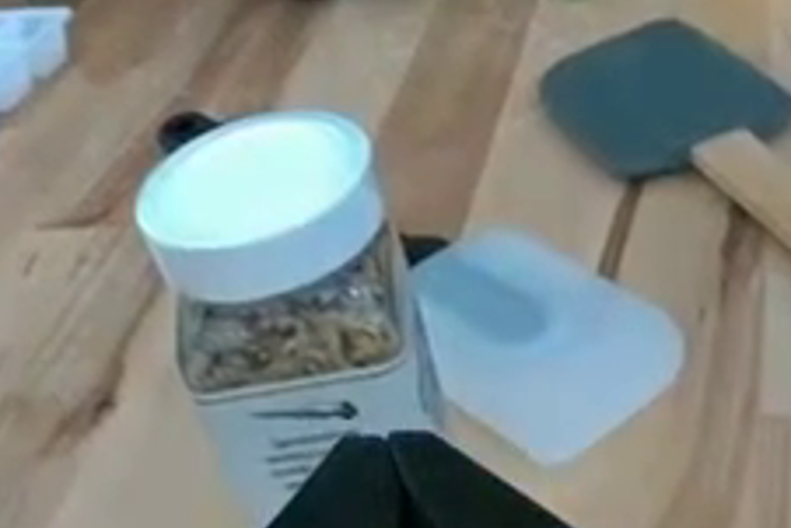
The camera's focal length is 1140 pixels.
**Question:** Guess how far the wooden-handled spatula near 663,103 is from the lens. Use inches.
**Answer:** roughly 14.4 in

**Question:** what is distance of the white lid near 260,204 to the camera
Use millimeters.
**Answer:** roughly 199 mm

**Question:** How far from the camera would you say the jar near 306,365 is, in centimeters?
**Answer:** roughly 20.7 cm

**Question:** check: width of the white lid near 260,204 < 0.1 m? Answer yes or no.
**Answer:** yes

